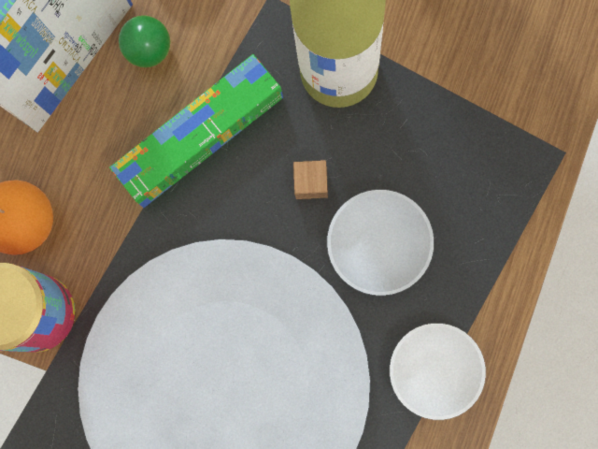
how far apart the block near (310, 180) and the bowl near (437, 371)
Report lengths in m. Reply in plain English.
Answer: That's roughly 0.213 m.
What's the distance to the box near (197, 131) from the camera position (m)? Reply in plain English.
Answer: I'd estimate 0.920 m.
For this image, determine the depth of the can near (33, 310). Report lengths in m. Reply in plain English.
Answer: The camera is 0.830 m from the can near (33, 310).
Is the separation between the block near (310, 180) and the camera under 0.4 m? Answer yes or no.
Answer: no
2 m — is point (14, 407) closer than that to the camera? Answer yes or no.
Answer: yes
Any idea how far the box near (197, 131) is from the can near (33, 310) (m)? Reply in plain English.
Answer: approx 0.224 m
Estimate how far from the lens the bowl near (437, 371) is. Report lengths in m. Reply in plain English.
Answer: Maybe 0.911 m.
distance camera point (319, 320)
Report lengths in m. Reply in plain English.
Answer: The camera is 0.914 m from point (319, 320).
